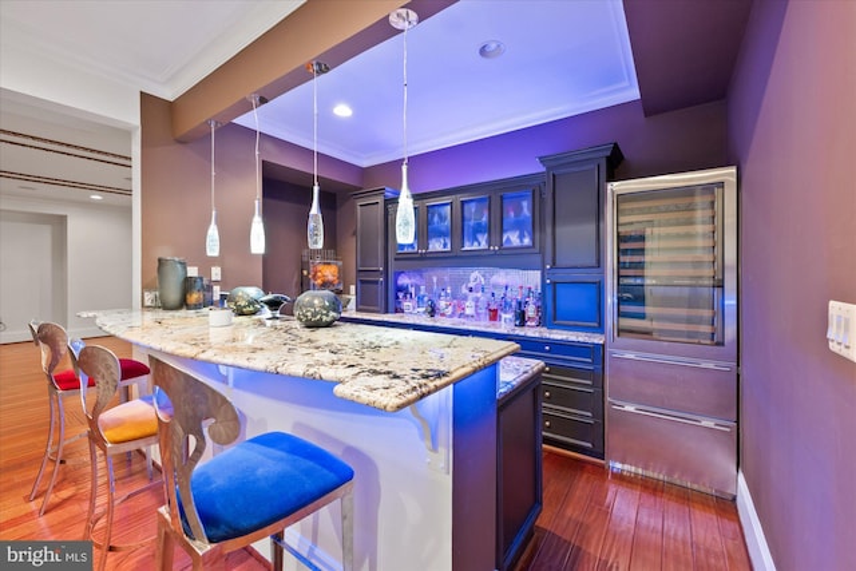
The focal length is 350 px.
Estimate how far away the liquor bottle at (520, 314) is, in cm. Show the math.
Endpoints: (520, 298), (520, 327)
Physical span ≈ 25.9 cm
Span in pixels = 327 − 298 = 29 px
Depth = focal length × physical span / span in pixels = 350 × 25.9 / 29 = 312.6 cm
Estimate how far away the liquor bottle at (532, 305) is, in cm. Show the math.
Endpoints: (532, 288), (532, 327)
Physical span ≈ 34.2 cm
Span in pixels = 327 − 288 = 39 px
Depth = focal length × physical span / span in pixels = 350 × 34.2 / 39 = 306.9 cm
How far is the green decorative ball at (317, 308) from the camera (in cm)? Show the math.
Endpoints: (293, 308), (342, 308)
Physical span ≈ 23.8 cm
Span in pixels = 342 − 293 = 49 px
Depth = focal length × physical span / span in pixels = 350 × 23.8 / 49 = 170.0 cm
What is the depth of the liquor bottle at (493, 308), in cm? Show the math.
Endpoints: (492, 291), (494, 321)
Physical span ≈ 29.3 cm
Span in pixels = √((494 − 492)² + (321 − 291)²) = 30 px
Depth = focal length × physical span / span in pixels = 350 × 29.3 / 30 = 341.8 cm
